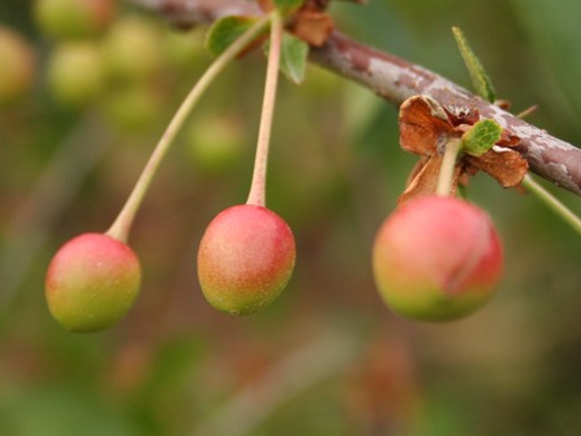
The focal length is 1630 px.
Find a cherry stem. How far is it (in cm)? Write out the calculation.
Position in the image: (172, 132)
Edges: (110, 236), (265, 18)
Span in the image = sqrt((265 - 110)^2 + (236 - 18)^2) = 267 px
Actual span: about 2.9 cm
Depth = focal length * actual span / span in the image = 1630 * 2.9 / 267 = 17.7 cm
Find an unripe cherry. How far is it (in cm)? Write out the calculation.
Position in the image: (436, 259)
Edges: (374, 278), (498, 238)
Span in the image = sqrt((498 - 374)^2 + (278 - 238)^2) = 130 px
Actual span: about 1.1 cm
Depth = focal length * actual span / span in the image = 1630 * 1.1 / 130 = 13.8 cm
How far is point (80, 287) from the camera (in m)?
0.169
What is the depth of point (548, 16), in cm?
20.8
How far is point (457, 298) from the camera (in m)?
0.140
